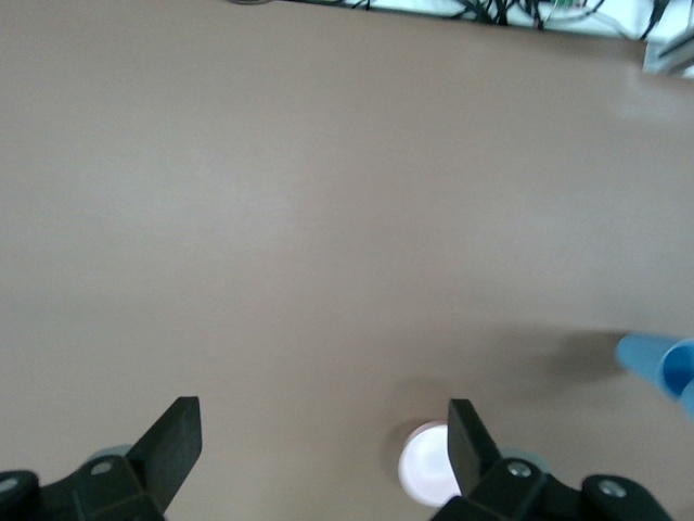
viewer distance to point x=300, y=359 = 63.3 cm
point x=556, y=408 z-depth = 63.8 cm
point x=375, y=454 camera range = 64.1 cm
